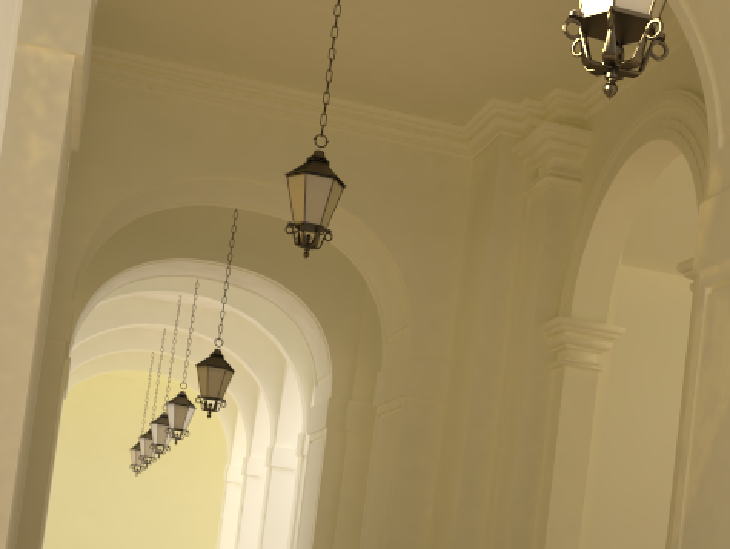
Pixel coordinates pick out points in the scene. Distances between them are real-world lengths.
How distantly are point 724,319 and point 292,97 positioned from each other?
323 inches

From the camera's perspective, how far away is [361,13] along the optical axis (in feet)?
41.8

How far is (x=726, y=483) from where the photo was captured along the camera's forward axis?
7090mm

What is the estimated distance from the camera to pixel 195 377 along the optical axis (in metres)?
35.6

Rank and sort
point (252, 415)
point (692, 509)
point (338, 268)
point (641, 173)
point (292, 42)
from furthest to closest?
point (252, 415) > point (338, 268) > point (292, 42) > point (641, 173) > point (692, 509)

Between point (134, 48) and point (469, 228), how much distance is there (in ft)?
12.9

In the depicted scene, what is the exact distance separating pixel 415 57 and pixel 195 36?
7.12 feet

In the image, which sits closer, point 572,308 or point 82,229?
point 572,308

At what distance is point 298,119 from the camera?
1504 centimetres

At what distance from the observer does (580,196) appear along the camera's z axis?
13645 millimetres

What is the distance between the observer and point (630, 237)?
62.3 feet

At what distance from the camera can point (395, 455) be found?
14.8 m

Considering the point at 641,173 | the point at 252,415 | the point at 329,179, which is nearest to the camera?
the point at 329,179

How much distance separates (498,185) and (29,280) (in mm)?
9119

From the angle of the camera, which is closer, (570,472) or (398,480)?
(570,472)

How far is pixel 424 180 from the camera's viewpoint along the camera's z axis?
50.1 feet

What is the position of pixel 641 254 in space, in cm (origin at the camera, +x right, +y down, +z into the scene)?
(406, -29, 1979)

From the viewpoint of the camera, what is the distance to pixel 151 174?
14.6 meters

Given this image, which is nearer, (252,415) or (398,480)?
(398,480)

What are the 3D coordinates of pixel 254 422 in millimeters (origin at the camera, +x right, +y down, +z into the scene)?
(-2597, 3472, 31800)

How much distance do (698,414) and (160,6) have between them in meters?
7.58

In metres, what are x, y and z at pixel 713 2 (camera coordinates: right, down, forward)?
(1.98, -1.52, 7.82)

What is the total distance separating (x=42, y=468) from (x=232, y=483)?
2169 centimetres
